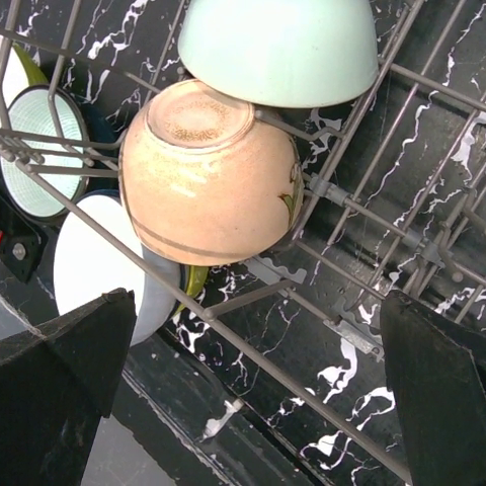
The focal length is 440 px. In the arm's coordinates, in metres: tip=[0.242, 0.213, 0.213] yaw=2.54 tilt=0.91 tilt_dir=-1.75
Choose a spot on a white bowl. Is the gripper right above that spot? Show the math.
White bowl: at (92, 268)
Spot straight below the gripper: (385, 255)
Gap right in the picture ≈ -0.197 m
Gap up in the picture ≈ -0.010 m
Picture right, in the arm's axes = (cos(yaw), sin(yaw)) = (cos(2.54), sin(2.54)) = (-0.824, 0.566)
Picture up, in the arm's axes = (-sin(yaw), cos(yaw)) = (-0.566, -0.824)
Move = gap right × picture right + gap up × picture up = -0.197 × (-0.824, 0.566) + (-0.010) × (-0.566, -0.824) = (0.168, -0.103) m
Goal = tip + move = (0.242, 0.213) + (0.168, -0.103) = (0.410, 0.110) m
Length of the move = √(0.168² + (-0.103)²) = 0.197 m
Lined up (within 0.02 m)? 0.197 ≥ 0.02, so no
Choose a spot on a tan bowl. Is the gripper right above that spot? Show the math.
Tan bowl: at (209, 177)
Spot straight below the gripper: (385, 255)
Gap right in the picture ≈ -0.058 m
Gap up in the picture ≈ 0.047 m
Picture right, in the arm's axes = (cos(yaw), sin(yaw)) = (cos(2.54), sin(2.54)) = (-0.824, 0.566)
Picture up, in the arm's axes = (-sin(yaw), cos(yaw)) = (-0.566, -0.824)
Move = gap right × picture right + gap up × picture up = -0.058 × (-0.824, 0.566) + 0.047 × (-0.566, -0.824) = (0.021, -0.072) m
Goal = tip + move = (0.242, 0.213) + (0.021, -0.072) = (0.263, 0.141) m
Length of the move = √(0.021² + (-0.072)²) = 0.075 m
Lined up (within 0.02 m)? 0.075 ≥ 0.02, so no
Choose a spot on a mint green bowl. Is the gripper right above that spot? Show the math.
Mint green bowl: at (284, 53)
Spot straight below the gripper: (385, 255)
Gap right in the picture ≈ -0.024 m
Gap up in the picture ≈ 0.109 m
Picture right, in the arm's axes = (cos(yaw), sin(yaw)) = (cos(2.54), sin(2.54)) = (-0.824, 0.566)
Picture up, in the arm's axes = (-sin(yaw), cos(yaw)) = (-0.566, -0.824)
Move = gap right × picture right + gap up × picture up = -0.024 × (-0.824, 0.566) + 0.109 × (-0.566, -0.824) = (-0.042, -0.103) m
Goal = tip + move = (0.242, 0.213) + (-0.042, -0.103) = (0.200, 0.110) m
Length of the move = √((-0.042)² + (-0.103)²) = 0.111 m
Lined up (within 0.02 m)? 0.111 ≥ 0.02, so no
